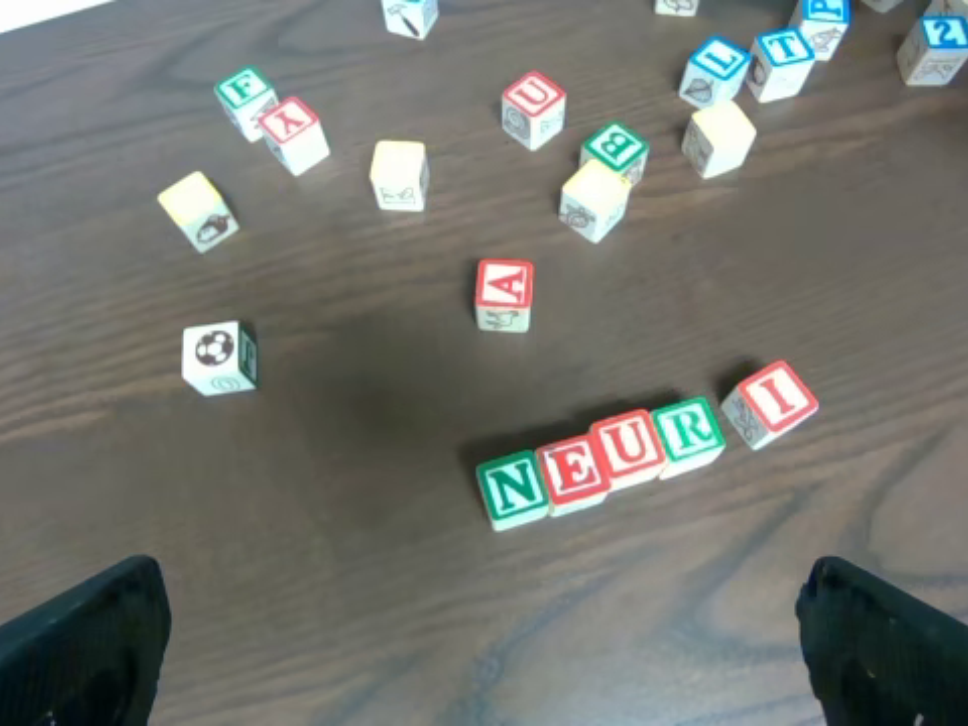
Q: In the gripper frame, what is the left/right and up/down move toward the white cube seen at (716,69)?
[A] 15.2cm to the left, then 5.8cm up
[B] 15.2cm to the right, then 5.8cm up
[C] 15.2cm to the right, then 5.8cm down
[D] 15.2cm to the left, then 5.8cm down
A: B
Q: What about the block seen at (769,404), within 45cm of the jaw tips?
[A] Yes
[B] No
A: A
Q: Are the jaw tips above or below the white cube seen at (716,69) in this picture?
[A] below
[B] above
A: A
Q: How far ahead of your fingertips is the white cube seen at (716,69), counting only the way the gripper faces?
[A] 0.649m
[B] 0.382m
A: B
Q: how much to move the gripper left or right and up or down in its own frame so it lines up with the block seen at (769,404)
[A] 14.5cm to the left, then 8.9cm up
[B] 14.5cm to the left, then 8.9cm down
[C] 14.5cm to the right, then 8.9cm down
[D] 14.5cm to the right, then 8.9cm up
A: C
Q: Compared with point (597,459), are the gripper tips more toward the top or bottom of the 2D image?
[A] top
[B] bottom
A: B
